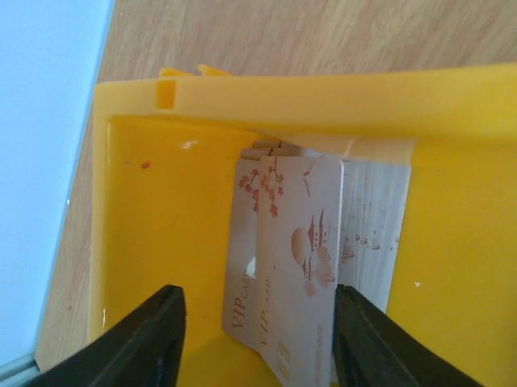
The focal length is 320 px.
how much distance between gripper fingers and the yellow bin seen at (162, 226)
[millimeters] 43
